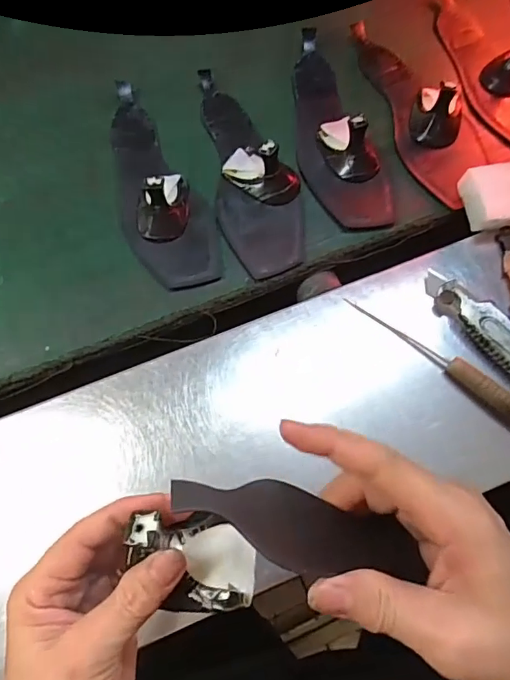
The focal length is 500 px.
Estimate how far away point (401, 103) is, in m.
0.498
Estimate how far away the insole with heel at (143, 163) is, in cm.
49.1
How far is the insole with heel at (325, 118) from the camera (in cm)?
50.8
